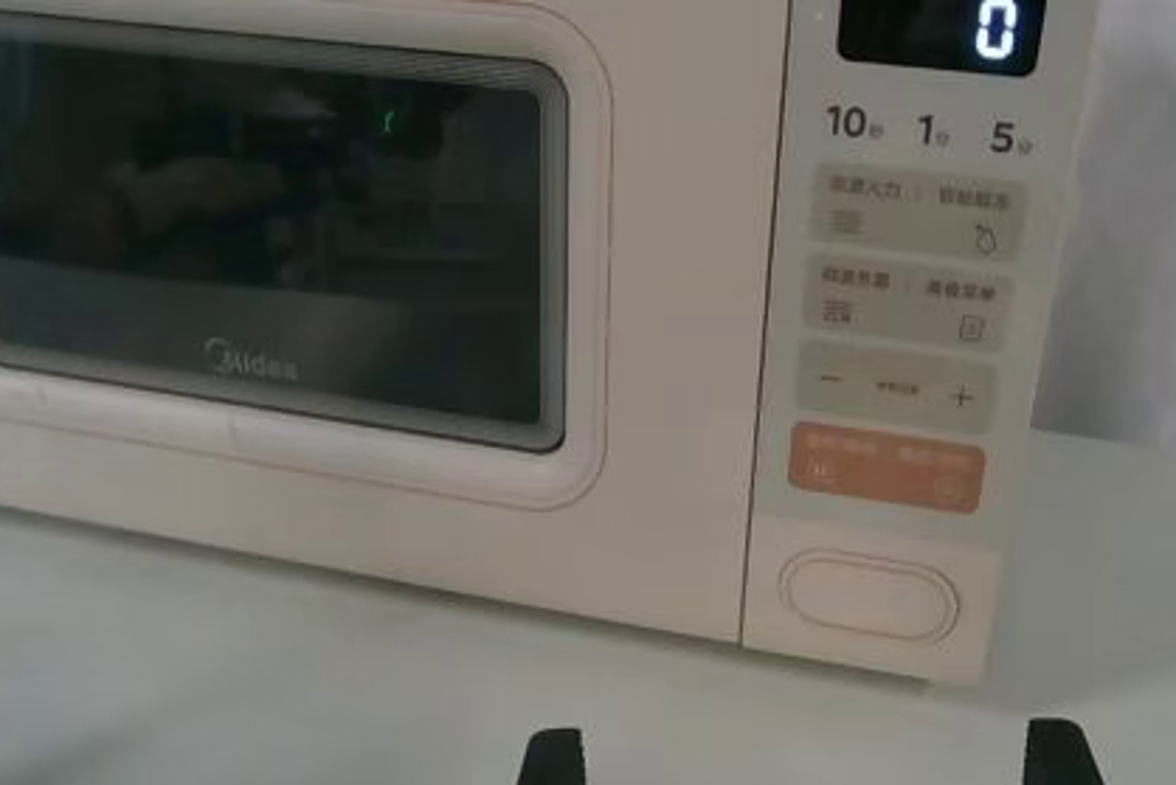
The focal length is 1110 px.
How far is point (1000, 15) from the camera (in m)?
0.285
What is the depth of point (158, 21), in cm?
33.0
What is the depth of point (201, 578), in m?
0.406
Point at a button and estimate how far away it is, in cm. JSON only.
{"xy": [870, 597], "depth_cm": 35.5}
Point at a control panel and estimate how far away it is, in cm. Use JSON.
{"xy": [924, 274], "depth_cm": 31.3}
